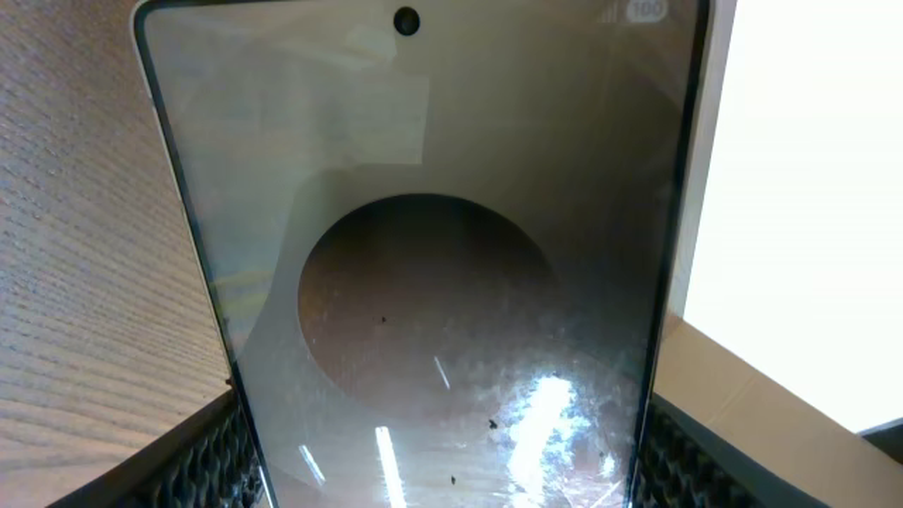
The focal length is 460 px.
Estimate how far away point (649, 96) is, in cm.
7.1
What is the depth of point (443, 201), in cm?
8.0
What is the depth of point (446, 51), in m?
0.068
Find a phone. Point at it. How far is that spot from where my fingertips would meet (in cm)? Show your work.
Where the fingertips would meet: at (450, 417), depth ≈ 9.5 cm
Phone: at (428, 147), depth ≈ 7.6 cm
Forward = object depth - fingertip depth = 7.6 - 9.5 = -1.9 cm
Right of the fingertips ≈ -0.3 cm
Down from the fingertips ≈ -5.1 cm
Total distance = √(forward² + right² + down²) = √((-1.9)² + (-0.3)² + (-5.1)²) = 5.5 cm
